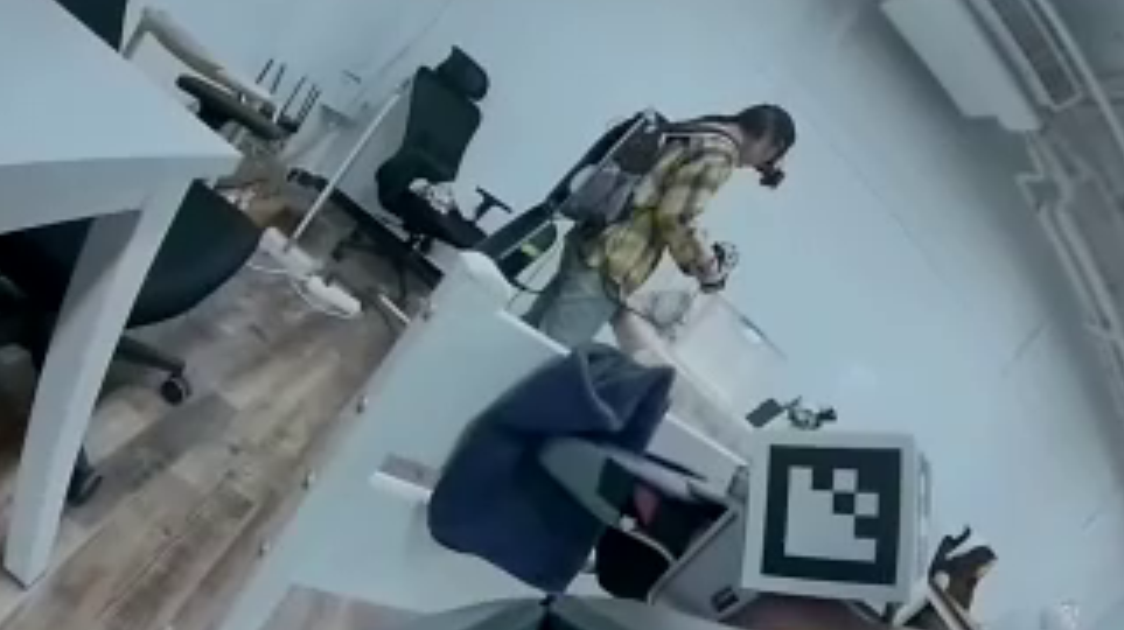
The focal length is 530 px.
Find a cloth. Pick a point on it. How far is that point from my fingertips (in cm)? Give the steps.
Where the fingertips would meet: at (579, 598), depth ≈ 11.0 cm
Cloth: at (491, 509), depth ≈ 29.7 cm
Ahead = object depth - fingertip depth = 29.7 - 11.0 = 18.7 cm
Right of the fingertips ≈ -3.7 cm
Down from the fingertips ≈ 3.5 cm
Total distance = √(ahead² + right² + down²) = √(18.7² + (-3.7)² + 3.5²) = 19.4 cm
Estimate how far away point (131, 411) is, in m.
0.940
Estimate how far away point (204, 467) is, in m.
0.984
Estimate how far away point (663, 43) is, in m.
2.427
